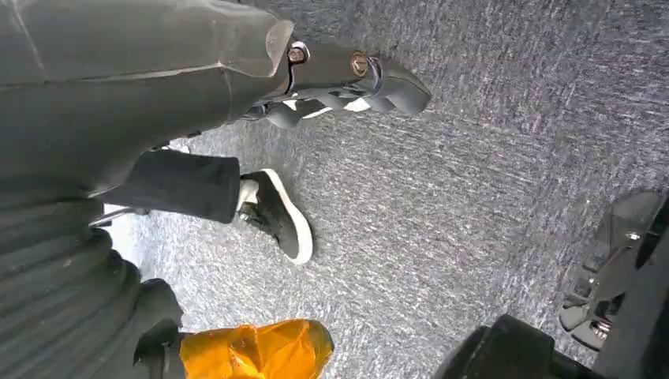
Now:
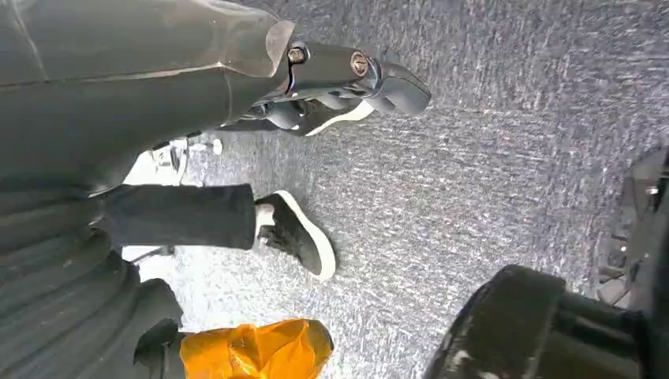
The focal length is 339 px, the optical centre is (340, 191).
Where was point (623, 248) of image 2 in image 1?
[591, 280]
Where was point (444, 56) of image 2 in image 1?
[453, 62]
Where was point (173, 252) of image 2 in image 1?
[148, 213]
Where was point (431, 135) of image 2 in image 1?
[427, 139]
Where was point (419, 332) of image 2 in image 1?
[384, 327]
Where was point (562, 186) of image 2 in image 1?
[544, 211]
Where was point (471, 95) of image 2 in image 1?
[473, 106]
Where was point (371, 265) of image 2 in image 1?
[348, 257]
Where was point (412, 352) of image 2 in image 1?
[375, 346]
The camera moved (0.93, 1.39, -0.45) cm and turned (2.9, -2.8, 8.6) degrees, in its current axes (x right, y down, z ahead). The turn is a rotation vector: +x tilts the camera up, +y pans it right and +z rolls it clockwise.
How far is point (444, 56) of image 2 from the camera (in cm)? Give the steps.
In image 1: (453, 62)
Lens distortion: small
Without the rotation = (453, 62) rotated by (-2.9, 2.8, -8.6) degrees = (450, 63)
Shift in y = 63 - 56 = 7 px, too small to triangulate
Depth ~ 59.8 cm
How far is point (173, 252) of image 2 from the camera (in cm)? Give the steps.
In image 1: (148, 213)
Lens distortion: small
Without the rotation = (148, 213) rotated by (-2.9, 2.8, -8.6) degrees = (175, 256)
Shift in y = 256 - 252 = 4 px, too small to triangulate
Depth ~ 145.0 cm
